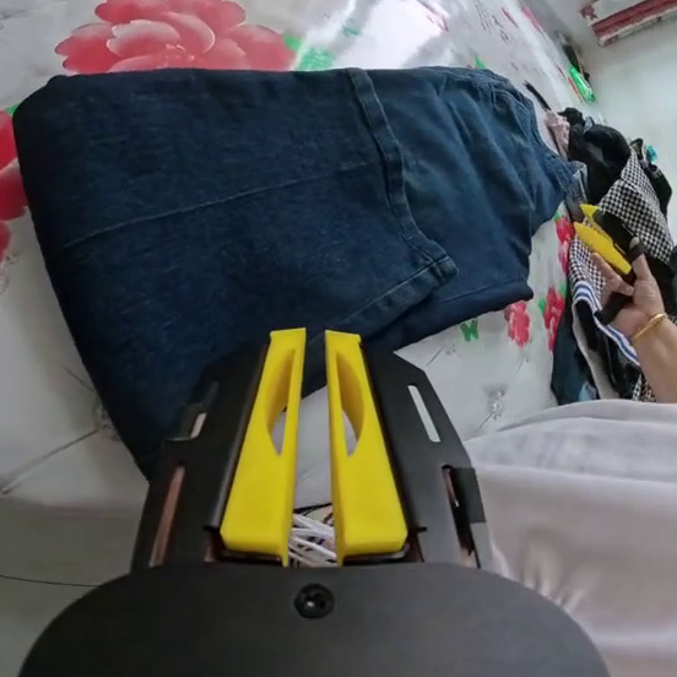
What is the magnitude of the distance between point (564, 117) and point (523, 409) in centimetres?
89.4

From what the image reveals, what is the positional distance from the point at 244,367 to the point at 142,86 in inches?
7.78

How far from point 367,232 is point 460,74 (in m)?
0.352

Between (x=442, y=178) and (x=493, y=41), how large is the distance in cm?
70.7

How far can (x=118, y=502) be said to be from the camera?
0.580 feet

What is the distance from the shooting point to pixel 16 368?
0.150m

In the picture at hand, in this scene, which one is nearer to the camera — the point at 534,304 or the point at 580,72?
the point at 534,304

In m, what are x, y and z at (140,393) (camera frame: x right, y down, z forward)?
(-0.111, 0.031, 0.174)

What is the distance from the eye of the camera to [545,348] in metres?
0.521

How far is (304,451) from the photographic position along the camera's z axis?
0.258 m

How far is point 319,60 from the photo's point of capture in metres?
0.299

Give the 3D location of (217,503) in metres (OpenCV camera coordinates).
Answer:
(-0.025, 0.035, 0.065)

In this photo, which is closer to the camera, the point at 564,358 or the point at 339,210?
the point at 339,210

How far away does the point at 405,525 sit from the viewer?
6.5cm

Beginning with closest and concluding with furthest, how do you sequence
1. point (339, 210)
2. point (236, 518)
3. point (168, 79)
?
point (236, 518) → point (168, 79) → point (339, 210)

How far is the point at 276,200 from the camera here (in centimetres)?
23.5

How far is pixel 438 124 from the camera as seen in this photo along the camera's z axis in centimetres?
35.1

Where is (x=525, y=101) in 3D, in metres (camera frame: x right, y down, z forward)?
(0.363, -0.450, 0.511)

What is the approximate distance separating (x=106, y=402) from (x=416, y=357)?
0.267m

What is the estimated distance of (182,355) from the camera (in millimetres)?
191

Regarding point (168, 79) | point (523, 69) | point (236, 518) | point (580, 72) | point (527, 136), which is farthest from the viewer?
point (580, 72)

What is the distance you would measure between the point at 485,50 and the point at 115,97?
0.813m

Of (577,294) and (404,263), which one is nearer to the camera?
(404,263)
